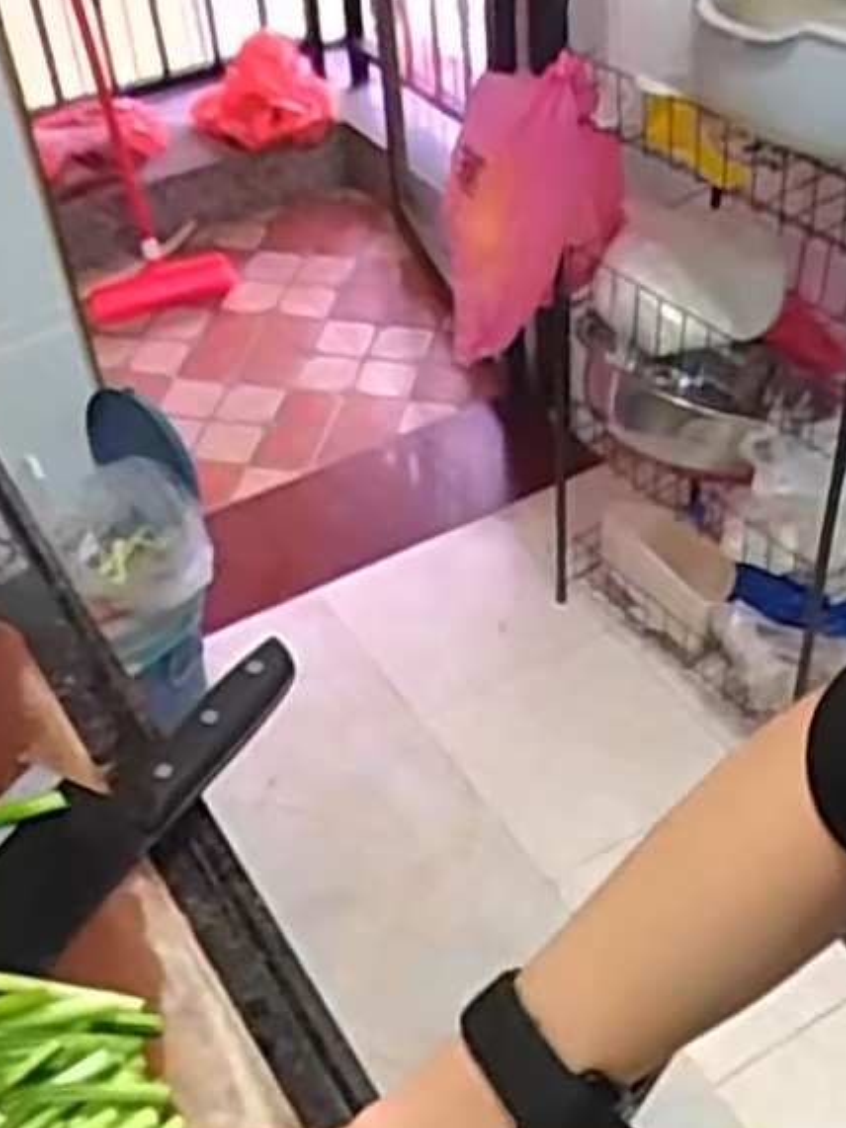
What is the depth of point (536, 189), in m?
1.534
